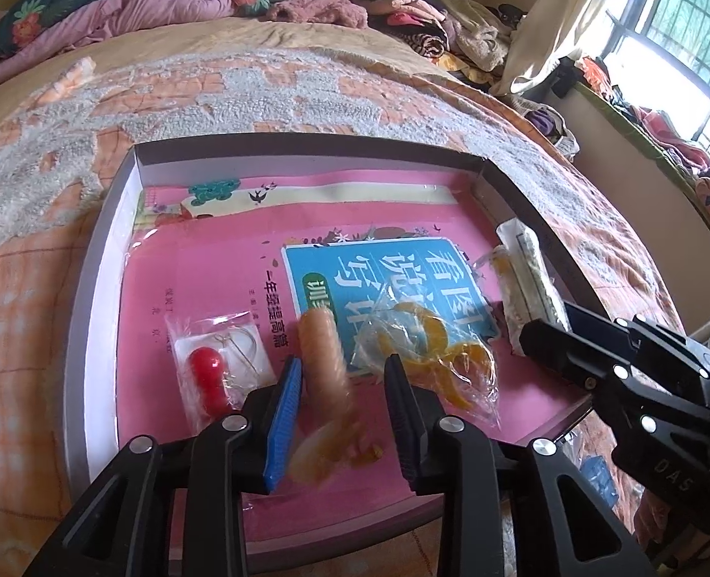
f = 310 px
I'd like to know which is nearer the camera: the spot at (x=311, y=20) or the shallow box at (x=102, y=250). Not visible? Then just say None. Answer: the shallow box at (x=102, y=250)
